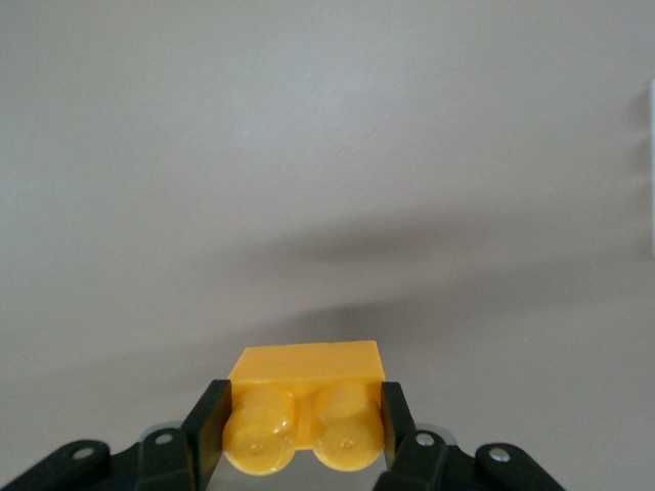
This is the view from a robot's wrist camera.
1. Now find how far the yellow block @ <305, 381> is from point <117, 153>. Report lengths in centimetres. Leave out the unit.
22.7
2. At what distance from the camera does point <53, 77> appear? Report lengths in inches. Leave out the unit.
10.7
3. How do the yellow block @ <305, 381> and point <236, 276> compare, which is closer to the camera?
yellow block @ <305, 381>
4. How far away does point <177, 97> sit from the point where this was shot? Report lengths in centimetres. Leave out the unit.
27.4
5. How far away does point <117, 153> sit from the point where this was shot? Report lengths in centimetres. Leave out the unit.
28.4
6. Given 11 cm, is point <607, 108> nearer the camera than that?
no
